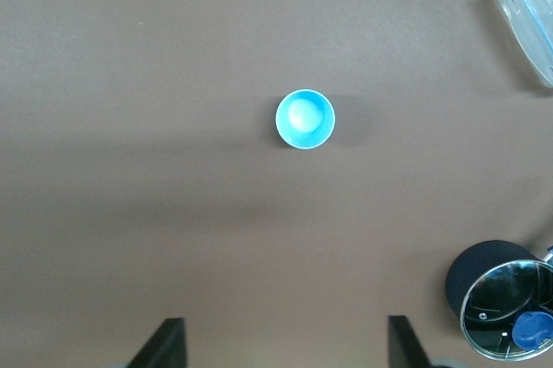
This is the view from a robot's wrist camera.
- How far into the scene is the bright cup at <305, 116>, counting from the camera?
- 57.2 centimetres
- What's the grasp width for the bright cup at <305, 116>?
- 8.4 centimetres
